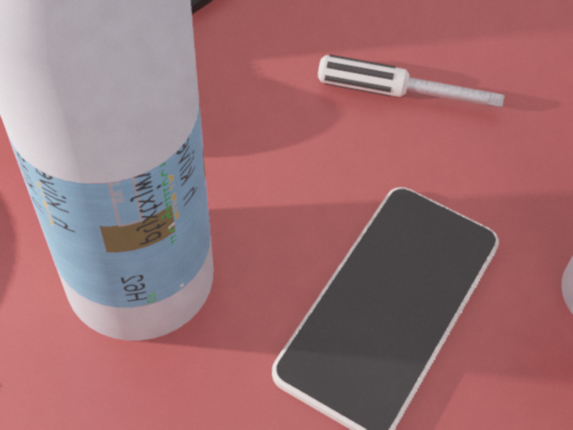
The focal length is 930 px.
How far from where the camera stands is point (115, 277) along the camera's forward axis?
471 mm

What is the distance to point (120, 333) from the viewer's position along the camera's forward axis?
1.724ft

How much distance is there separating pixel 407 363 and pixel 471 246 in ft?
0.290

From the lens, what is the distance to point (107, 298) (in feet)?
1.611

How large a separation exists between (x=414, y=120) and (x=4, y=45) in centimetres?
34.3

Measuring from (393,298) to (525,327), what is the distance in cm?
7.9

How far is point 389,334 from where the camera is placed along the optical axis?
528mm

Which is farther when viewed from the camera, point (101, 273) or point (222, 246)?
point (222, 246)

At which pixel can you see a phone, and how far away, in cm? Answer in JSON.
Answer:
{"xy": [386, 312], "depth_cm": 53.6}

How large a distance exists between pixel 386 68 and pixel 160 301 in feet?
0.765

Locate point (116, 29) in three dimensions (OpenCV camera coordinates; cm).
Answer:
(-6.2, -6.7, 33.7)

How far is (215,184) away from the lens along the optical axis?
593 mm

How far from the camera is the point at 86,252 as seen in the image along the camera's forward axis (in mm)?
453

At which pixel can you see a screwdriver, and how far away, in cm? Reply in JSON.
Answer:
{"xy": [394, 81], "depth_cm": 62.1}

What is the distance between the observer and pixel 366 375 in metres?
0.514

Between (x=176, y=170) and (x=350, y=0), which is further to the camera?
(x=350, y=0)

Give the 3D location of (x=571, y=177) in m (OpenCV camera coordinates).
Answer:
(0.184, -0.024, 0.602)

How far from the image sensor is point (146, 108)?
0.375m

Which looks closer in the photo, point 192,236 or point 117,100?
point 117,100
